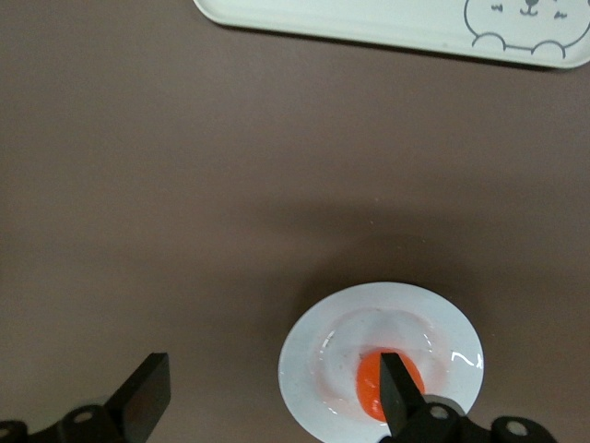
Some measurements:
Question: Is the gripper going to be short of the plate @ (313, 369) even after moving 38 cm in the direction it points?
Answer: No.

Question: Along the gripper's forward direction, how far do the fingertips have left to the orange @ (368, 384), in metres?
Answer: Approximately 0.218 m.

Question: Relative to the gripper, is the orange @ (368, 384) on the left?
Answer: No.

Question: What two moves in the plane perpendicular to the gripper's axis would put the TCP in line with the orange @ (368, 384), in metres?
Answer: Right: 0.088 m, down: 0.133 m.

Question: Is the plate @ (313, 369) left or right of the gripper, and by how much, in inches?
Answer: Right: 1.1 in.

